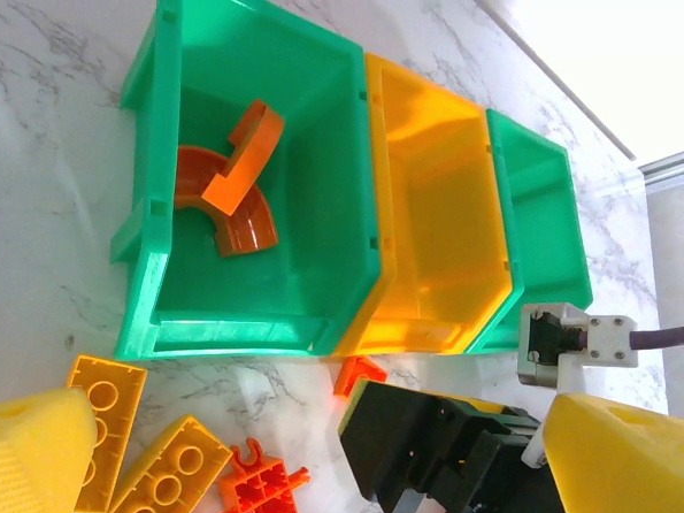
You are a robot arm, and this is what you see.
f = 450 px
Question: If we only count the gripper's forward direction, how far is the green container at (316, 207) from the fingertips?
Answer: 19 centimetres

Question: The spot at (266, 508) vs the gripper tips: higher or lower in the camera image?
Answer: lower

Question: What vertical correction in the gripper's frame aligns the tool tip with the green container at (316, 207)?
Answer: 3 centimetres down

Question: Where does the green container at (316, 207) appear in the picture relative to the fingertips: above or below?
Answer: above

